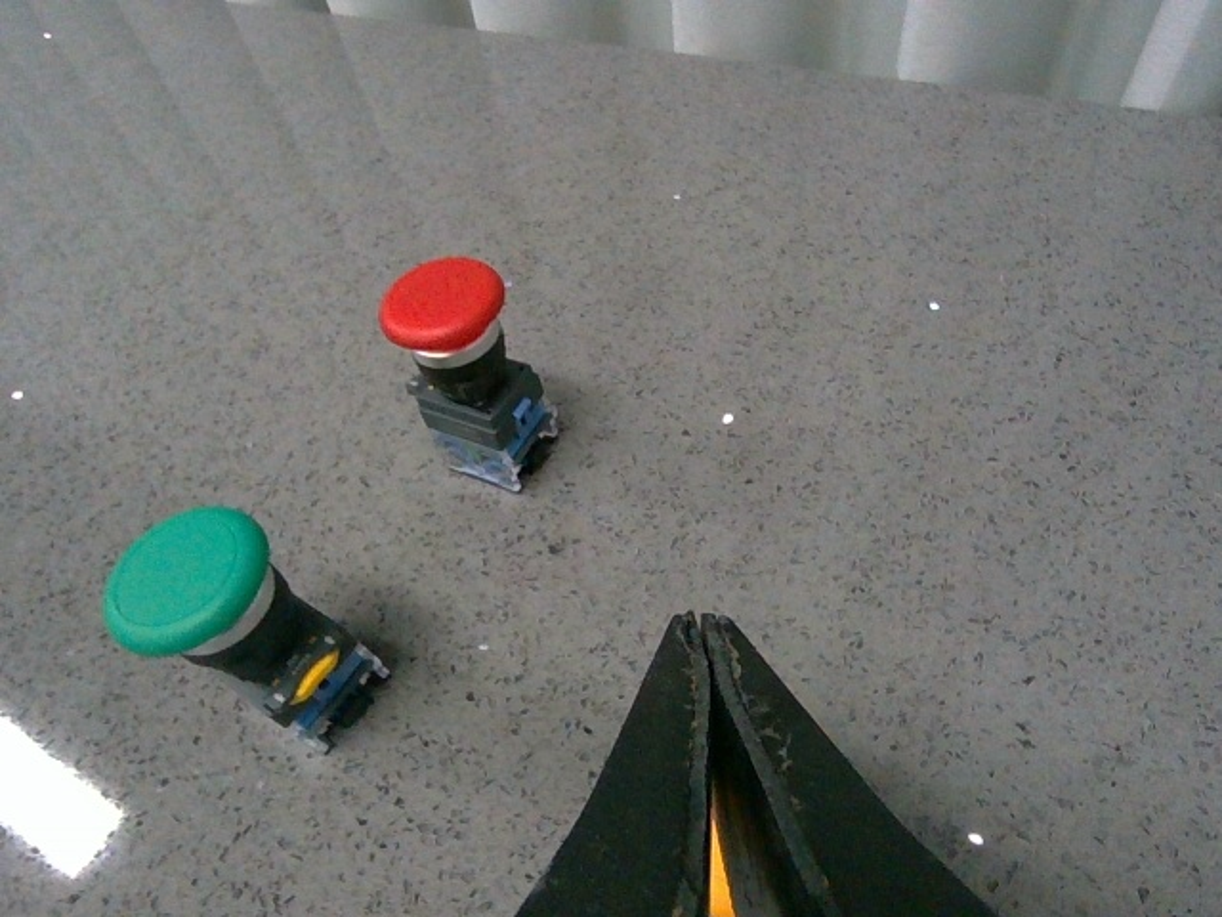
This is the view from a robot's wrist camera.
<question>Would a ruler show the red button at 443,304 as wider than 0.9 inches? Answer yes or no.</question>
<answer>yes</answer>
<question>Which is further off, the green button at 188,577 or the red button at 443,304? Tell me briefly.</question>
<answer>Looks like the red button.</answer>
<question>If you stretched a string from the green button at 188,577 straight to the red button at 443,304, how long would it be, in inches? Round it. Tell me briefly.</question>
<answer>They're about 4 inches apart.</answer>
